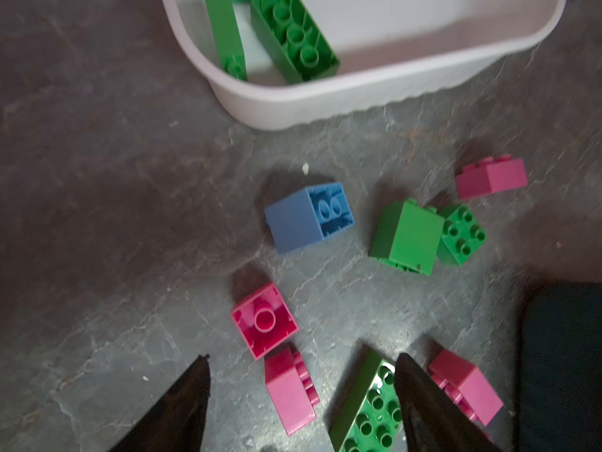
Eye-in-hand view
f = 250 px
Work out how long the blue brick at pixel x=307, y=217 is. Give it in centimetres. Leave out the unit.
6
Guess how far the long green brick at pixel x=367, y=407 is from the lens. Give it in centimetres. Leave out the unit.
17
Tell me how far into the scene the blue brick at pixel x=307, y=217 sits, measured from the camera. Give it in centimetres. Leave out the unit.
15
